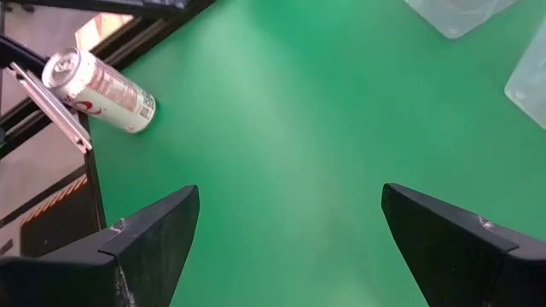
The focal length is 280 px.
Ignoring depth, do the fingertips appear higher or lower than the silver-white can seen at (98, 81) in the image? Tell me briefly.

The fingertips are lower in the image.

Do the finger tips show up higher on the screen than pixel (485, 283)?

Yes.

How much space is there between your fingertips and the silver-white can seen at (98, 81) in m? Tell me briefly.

About 0.316m straight-line.

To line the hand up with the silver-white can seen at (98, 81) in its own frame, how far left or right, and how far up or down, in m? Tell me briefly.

Go 0.212m left and 0.021m up.

